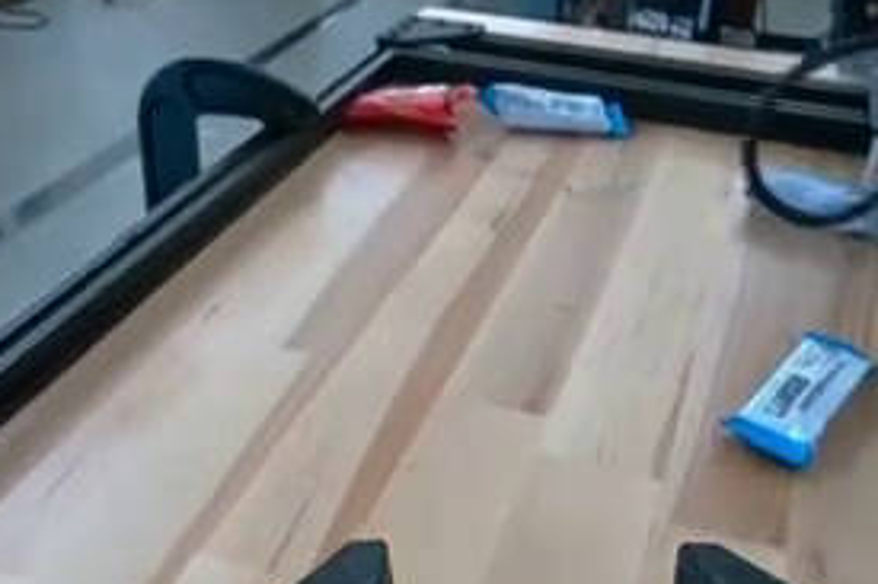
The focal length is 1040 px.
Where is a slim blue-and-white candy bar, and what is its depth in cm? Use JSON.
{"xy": [780, 422], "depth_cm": 38.0}
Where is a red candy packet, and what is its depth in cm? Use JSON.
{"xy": [403, 106], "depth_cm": 61.4}
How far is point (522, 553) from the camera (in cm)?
33.3
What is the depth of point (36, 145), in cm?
278.9
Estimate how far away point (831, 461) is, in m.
0.380
